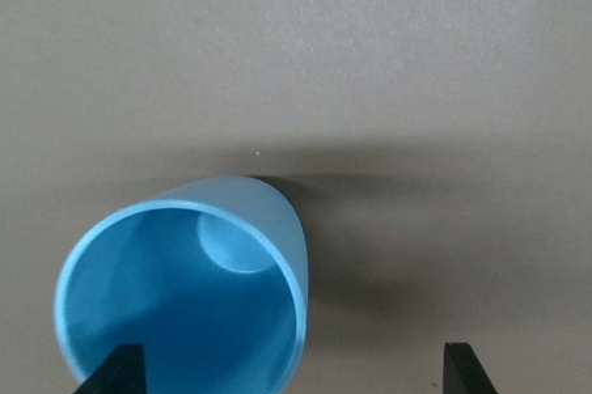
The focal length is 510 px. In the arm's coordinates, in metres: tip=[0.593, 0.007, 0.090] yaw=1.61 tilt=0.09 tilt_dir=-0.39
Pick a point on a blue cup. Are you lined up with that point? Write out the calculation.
Blue cup: pixel (190, 274)
Spot straight below the gripper: (297, 345)
Error right in the picture ~ -0.060 m
Error up in the picture ~ -0.007 m (measured parallel to the ground, though from here the point appears above the landing spot)
Picture right, in the arm's axes = (cos(yaw), sin(yaw)) = (cos(1.61), sin(1.61)) = (-0.039, 0.999)
Picture up, in the arm's axes = (-sin(yaw), cos(yaw)) = (-0.999, -0.039)
Move = error right * picture right + error up * picture up = -0.060 * (-0.039, 0.999) + (-0.007) * (-0.999, -0.039) = (0.009, -0.060) m
Target = tip + move = (0.593, 0.007) + (0.009, -0.060) = (0.602, -0.053) m
Distance to move = sqrt(0.009**2 + (-0.060)**2) = 0.061 m
Lined up (within 0.02 m)? 0.061 >= 0.02, so no
